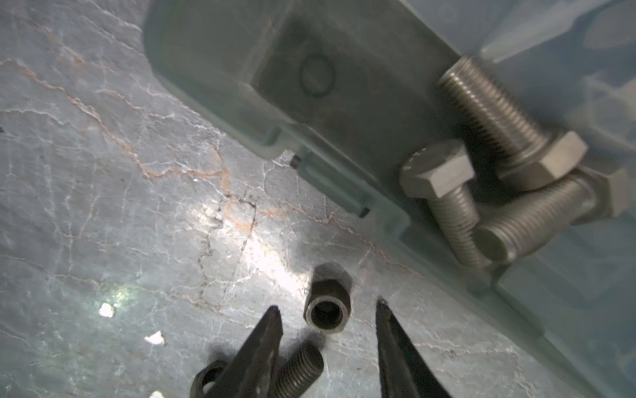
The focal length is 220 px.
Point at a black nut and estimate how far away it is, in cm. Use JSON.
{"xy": [328, 308], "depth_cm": 11.4}
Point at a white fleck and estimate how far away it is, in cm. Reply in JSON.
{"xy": [107, 310], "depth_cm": 12.2}
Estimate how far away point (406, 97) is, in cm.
9.3
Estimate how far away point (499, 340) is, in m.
0.119
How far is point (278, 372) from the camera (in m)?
0.117
